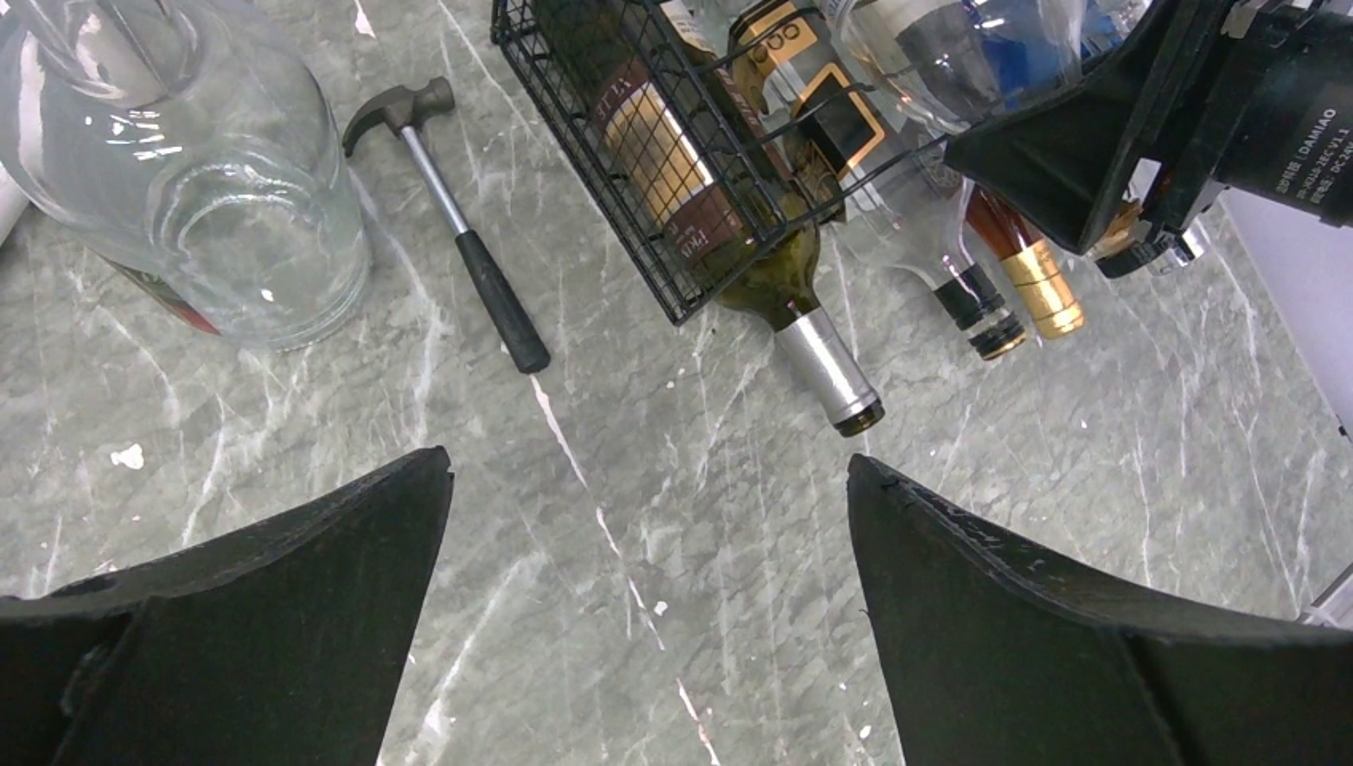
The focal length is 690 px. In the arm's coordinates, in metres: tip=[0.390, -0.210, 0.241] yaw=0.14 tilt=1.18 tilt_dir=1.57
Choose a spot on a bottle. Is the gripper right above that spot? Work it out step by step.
Bottle: at (176, 158)
Spot straight below the gripper: (525, 528)
Offset right in the image ≈ -0.128 m
Offset up in the image ≈ 0.097 m
Image right, in the arm's axes = (cos(yaw), sin(yaw)) = (cos(0.14), sin(0.14)) = (0.990, 0.140)
Image up, in the arm's axes = (-sin(yaw), cos(yaw)) = (-0.140, 0.990)
Move = offset right × image right + offset up × image up = -0.128 × (0.990, 0.140) + 0.097 × (-0.140, 0.990) = (-0.140, 0.078) m
Goal = tip + move = (0.390, -0.210) + (-0.140, 0.078) = (0.250, -0.132) m
Length of the move = √((-0.140)² + 0.078²) = 0.160 m
Lined up (within 0.02 m)? 0.160 ≥ 0.02, so no
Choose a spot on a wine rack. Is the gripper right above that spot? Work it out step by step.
Wine rack: at (688, 280)
Spot straight below the gripper: (525, 528)
Offset right in the image ≈ 0.079 m
Offset up in the image ≈ 0.138 m
Image right, in the arm's axes = (cos(yaw), sin(yaw)) = (cos(0.14), sin(0.14)) = (0.990, 0.140)
Image up, in the arm's axes = (-sin(yaw), cos(yaw)) = (-0.140, 0.990)
Move = offset right × image right + offset up × image up = 0.079 × (0.990, 0.140) + 0.138 × (-0.140, 0.990) = (0.059, 0.148) m
Goal = tip + move = (0.390, -0.210) + (0.059, 0.148) = (0.449, -0.062) m
Length of the move = √(0.059² + 0.148²) = 0.159 m
Lined up (within 0.02 m)? 0.159 ≥ 0.02, so no
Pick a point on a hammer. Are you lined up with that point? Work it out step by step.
Hammer: at (401, 107)
Spot straight below the gripper: (525, 528)
Offset right in the image ≈ -0.081 m
Offset up in the image ≈ 0.212 m
Image right, in the arm's axes = (cos(yaw), sin(yaw)) = (cos(0.14), sin(0.14)) = (0.990, 0.140)
Image up, in the arm's axes = (-sin(yaw), cos(yaw)) = (-0.140, 0.990)
Move = offset right × image right + offset up × image up = -0.081 × (0.990, 0.140) + 0.212 × (-0.140, 0.990) = (-0.110, 0.199) m
Goal = tip + move = (0.390, -0.210) + (-0.110, 0.199) = (0.280, -0.011) m
Length of the move = √((-0.110)² + 0.199²) = 0.227 m
Lined up (within 0.02 m)? 0.227 ≥ 0.02, so no
